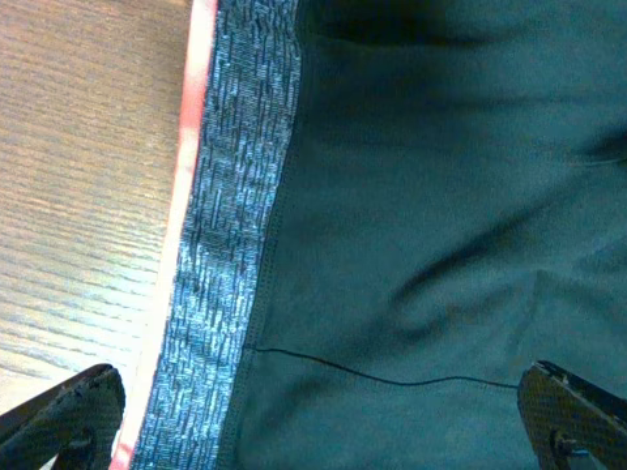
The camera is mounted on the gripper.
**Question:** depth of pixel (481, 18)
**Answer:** Looks like 20.6 centimeters.

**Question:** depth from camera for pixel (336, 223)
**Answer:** 20.5 centimeters, roughly.

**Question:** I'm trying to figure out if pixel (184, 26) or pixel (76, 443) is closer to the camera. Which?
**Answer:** That would be pixel (76, 443).

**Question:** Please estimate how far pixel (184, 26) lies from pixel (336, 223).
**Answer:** Somewhere around 11.3 centimeters.

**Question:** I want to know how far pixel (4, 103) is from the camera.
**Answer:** Maybe 18.6 centimeters.

